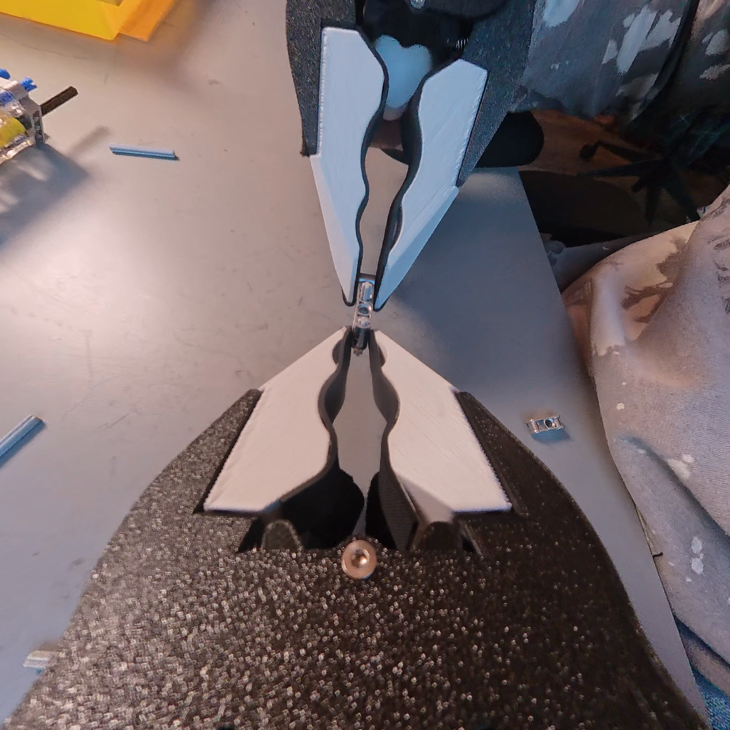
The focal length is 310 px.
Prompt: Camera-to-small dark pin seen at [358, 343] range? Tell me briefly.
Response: Estimated at 14.2 centimeters.

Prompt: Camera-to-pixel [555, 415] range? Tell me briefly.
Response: Estimated at 19.7 centimeters.

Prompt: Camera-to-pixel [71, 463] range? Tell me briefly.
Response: Estimated at 13.7 centimeters.

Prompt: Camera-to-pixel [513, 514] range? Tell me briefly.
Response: Estimated at 6.3 centimeters.

